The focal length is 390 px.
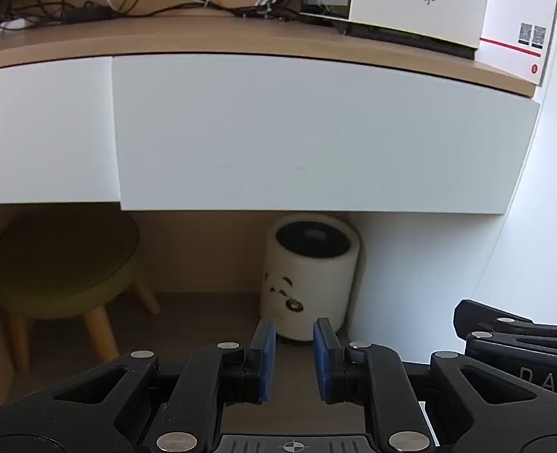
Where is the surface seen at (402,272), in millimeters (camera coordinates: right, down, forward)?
(248, 91, 760)

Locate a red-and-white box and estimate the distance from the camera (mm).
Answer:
(525, 6), 369 mm

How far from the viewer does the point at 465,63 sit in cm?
37.2

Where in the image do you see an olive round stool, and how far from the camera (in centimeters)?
(65,264), 74.2 centimeters

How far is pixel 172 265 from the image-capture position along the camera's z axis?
1.116 meters

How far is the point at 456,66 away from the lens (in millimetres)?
364

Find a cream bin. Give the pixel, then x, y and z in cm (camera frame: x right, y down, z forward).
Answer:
(309, 279), at (7.2, 12.3, 91.5)

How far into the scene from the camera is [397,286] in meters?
0.781

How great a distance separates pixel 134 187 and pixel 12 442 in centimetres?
36.5

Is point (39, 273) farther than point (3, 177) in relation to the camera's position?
Yes

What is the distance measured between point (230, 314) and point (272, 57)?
2.947 ft

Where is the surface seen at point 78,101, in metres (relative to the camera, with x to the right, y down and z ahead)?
(-0.198, -0.122, 0.339)

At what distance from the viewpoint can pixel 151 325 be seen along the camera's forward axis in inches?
41.59

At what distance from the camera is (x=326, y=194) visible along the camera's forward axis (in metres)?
0.422

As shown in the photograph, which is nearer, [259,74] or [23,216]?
[259,74]

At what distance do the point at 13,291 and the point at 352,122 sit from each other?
0.711 meters

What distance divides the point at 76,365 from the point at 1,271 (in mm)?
333

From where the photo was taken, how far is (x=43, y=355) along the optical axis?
893 mm

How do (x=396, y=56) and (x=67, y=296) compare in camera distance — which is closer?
(x=396, y=56)

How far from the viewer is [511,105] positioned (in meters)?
0.383
